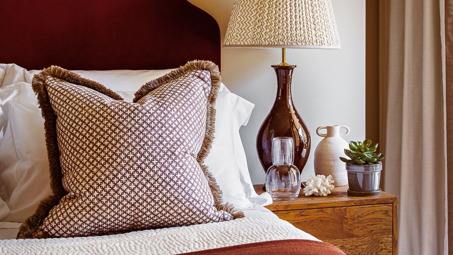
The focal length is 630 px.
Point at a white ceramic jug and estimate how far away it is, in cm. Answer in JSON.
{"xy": [331, 153], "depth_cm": 197.7}
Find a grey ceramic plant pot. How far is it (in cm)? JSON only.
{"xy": [363, 179], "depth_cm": 189.7}
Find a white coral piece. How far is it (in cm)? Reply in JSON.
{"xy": [319, 185], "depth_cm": 190.2}
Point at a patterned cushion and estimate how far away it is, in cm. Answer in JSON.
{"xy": [128, 153], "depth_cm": 143.0}
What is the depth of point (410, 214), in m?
2.43
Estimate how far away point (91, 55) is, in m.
2.05
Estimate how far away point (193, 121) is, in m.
1.55
